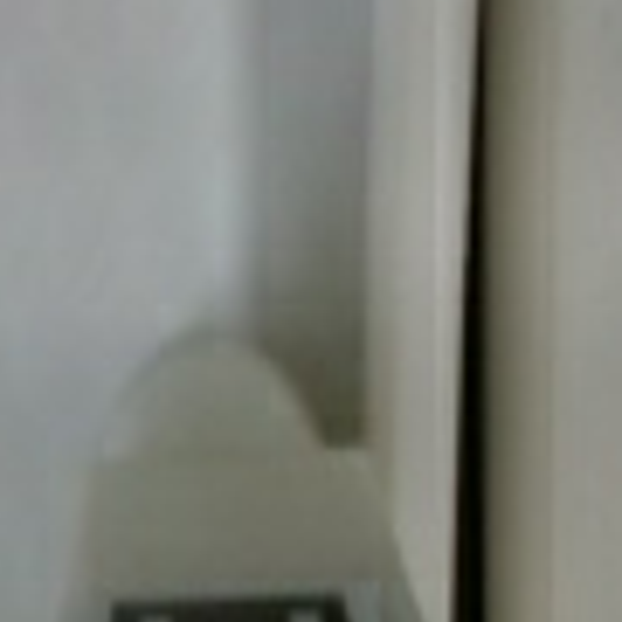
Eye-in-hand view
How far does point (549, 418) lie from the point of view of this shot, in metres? 0.116 metres.
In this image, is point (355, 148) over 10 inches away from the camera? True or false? False.
